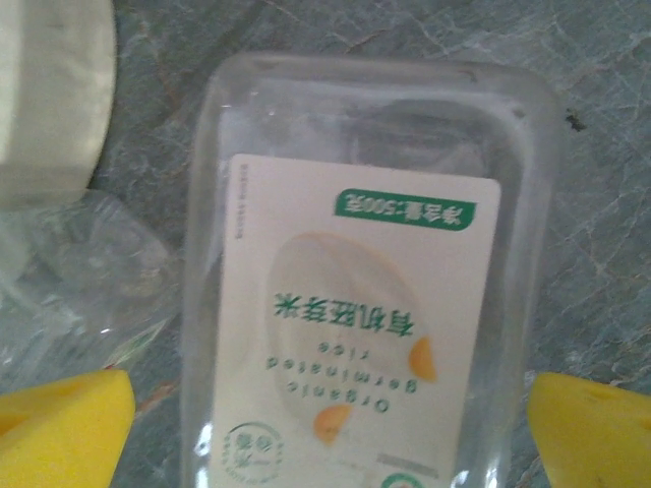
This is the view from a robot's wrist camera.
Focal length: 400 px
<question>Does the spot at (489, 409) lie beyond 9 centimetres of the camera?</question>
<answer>yes</answer>
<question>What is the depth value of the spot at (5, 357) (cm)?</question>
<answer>About 14.5 centimetres from the camera.</answer>
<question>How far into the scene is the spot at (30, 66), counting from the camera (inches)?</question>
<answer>It's about 4.5 inches away.</answer>
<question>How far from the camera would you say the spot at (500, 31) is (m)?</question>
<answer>That's 0.128 metres.</answer>
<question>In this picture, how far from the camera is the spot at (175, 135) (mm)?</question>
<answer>I'd say 152 millimetres.</answer>
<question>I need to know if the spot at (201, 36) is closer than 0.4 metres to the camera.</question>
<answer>yes</answer>
